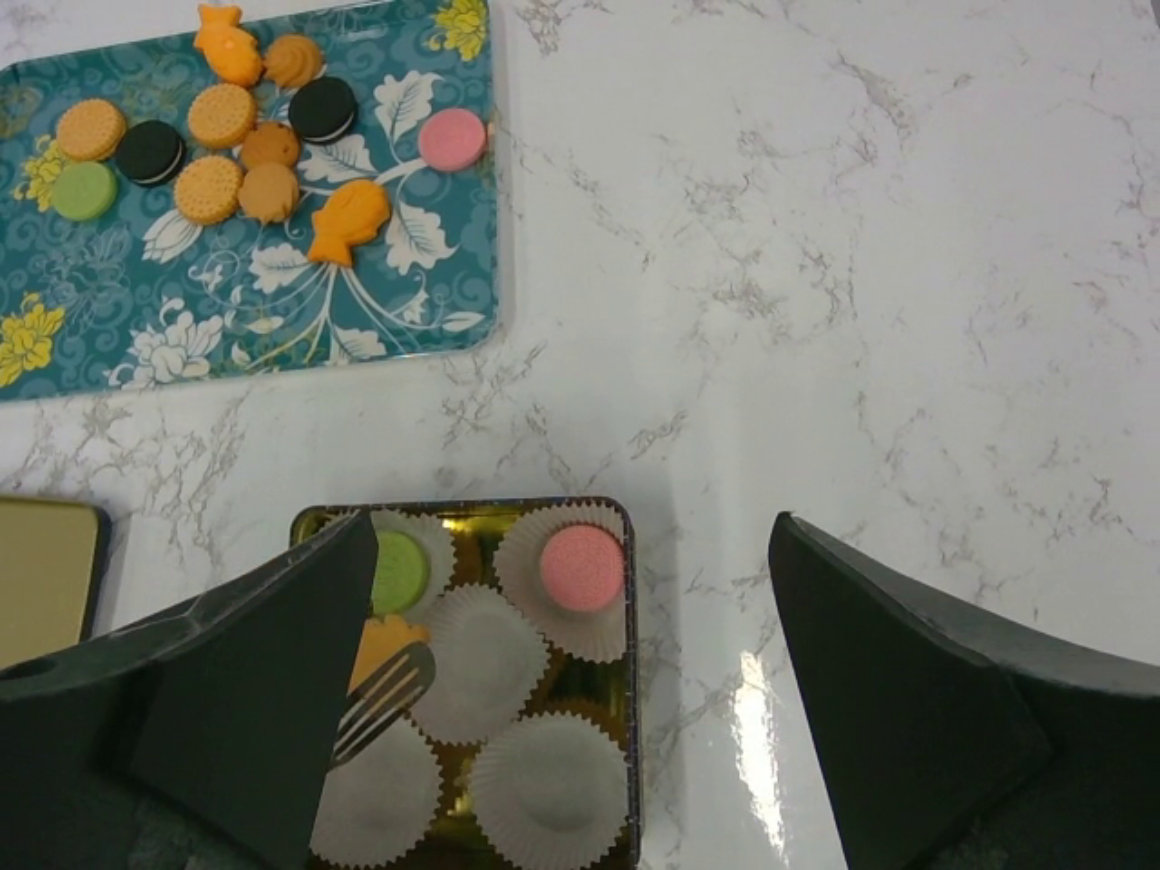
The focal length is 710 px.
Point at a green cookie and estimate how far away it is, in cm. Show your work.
Position in the image: (401, 571)
Edges: (397, 612), (405, 536)
Apparent size = sqrt((405 - 397)^2 + (612 - 536)^2) = 76 px
True size ≈ 4.0 cm
Distance from the camera = focal length * true size / apparent size = 710 * 4.0 / 76 = 37.4 cm
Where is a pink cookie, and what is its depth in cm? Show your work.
Position in the image: (582, 560)
Edges: (582, 524), (582, 611)
Apparent size = 611 - 524 = 87 px
True size ≈ 4.4 cm
Distance from the camera = focal length * true size / apparent size = 710 * 4.4 / 87 = 35.9 cm
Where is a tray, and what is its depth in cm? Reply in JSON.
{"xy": [131, 299], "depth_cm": 46.1}
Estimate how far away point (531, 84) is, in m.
0.465
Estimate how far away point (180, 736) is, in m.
0.078
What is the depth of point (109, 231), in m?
0.478
